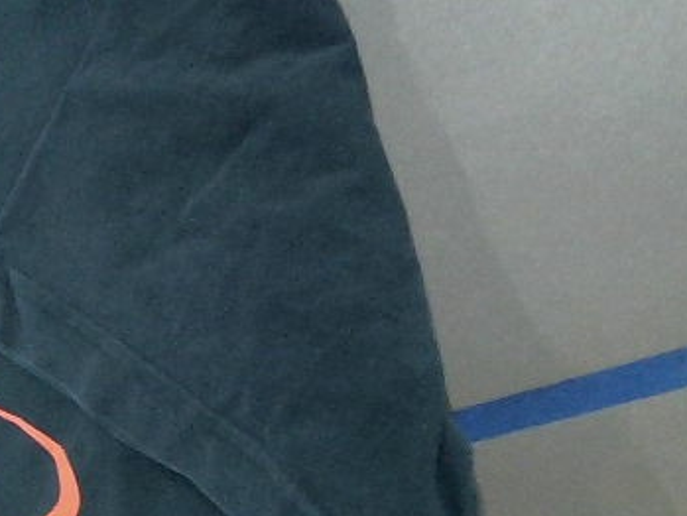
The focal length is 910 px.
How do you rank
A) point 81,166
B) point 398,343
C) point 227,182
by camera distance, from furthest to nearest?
point 81,166
point 227,182
point 398,343

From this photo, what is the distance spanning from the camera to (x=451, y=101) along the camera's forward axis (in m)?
0.267

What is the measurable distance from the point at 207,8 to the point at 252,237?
0.244 ft

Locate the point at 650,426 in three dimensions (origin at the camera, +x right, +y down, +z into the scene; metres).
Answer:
(0.079, 0.044, 0.240)

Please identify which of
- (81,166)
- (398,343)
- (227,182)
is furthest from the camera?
(81,166)

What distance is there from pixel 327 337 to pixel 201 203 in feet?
0.202

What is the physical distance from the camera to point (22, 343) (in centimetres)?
29.3

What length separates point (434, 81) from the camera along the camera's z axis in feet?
0.883

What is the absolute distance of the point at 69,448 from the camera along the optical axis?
11.20 inches

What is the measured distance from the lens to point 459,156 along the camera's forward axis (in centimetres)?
26.4

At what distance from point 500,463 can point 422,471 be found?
0.027m

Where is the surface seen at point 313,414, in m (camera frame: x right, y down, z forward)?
(-0.008, 0.042, 0.242)

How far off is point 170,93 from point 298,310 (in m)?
0.084

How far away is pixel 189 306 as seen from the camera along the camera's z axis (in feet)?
0.888

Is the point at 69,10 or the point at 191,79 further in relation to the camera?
the point at 69,10

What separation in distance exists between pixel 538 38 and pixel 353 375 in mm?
107

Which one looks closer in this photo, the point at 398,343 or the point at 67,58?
the point at 398,343

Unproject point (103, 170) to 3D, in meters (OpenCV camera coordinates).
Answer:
(-0.077, -0.028, 0.289)

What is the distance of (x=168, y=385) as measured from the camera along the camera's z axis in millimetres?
269

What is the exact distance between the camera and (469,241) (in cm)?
26.0

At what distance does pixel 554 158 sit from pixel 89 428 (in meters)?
0.163

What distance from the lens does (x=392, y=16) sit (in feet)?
0.903

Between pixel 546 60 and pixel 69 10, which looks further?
pixel 69 10
